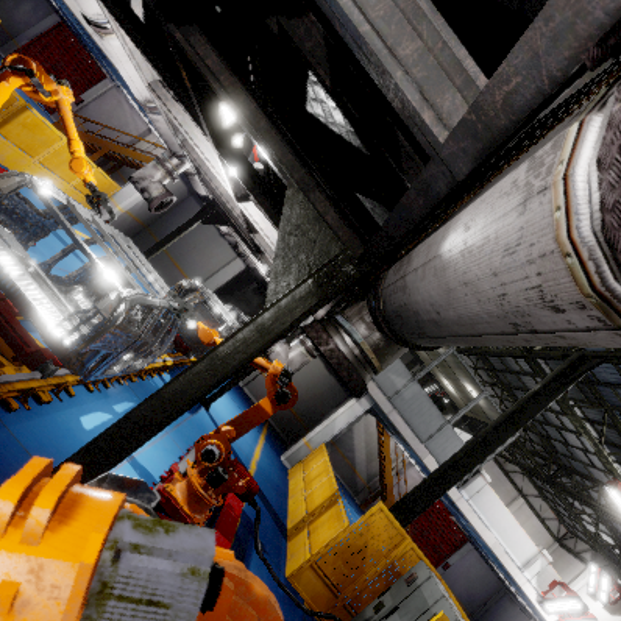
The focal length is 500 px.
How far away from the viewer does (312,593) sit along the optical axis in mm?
9113

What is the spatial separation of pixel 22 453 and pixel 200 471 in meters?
2.06

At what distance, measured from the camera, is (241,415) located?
678 centimetres

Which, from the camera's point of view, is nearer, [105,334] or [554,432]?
[105,334]

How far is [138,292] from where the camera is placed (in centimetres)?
541

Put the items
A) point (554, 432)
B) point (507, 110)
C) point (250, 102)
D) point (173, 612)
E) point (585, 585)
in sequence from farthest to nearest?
point (585, 585) > point (554, 432) > point (250, 102) > point (507, 110) > point (173, 612)

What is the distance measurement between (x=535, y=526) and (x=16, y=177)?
107 ft

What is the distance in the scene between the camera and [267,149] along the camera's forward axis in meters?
3.30

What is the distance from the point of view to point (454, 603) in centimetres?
832

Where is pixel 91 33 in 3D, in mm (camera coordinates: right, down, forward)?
(-7046, -8992, 17745)

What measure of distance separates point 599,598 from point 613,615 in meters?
0.96

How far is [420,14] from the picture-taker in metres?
1.30

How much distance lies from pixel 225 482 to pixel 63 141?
10.8 m

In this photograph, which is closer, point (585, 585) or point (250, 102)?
point (250, 102)

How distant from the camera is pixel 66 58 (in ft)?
99.0

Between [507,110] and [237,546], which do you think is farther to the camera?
[237,546]

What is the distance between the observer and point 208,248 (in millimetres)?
21388

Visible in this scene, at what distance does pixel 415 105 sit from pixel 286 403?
5.62 meters

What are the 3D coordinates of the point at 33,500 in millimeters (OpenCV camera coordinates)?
(-350, 245, 661)

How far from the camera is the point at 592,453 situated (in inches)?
697

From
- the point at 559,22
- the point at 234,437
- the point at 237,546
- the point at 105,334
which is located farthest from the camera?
the point at 237,546

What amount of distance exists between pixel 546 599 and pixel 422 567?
1165 cm

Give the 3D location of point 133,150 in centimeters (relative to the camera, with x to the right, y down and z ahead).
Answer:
(-954, -867, 2917)
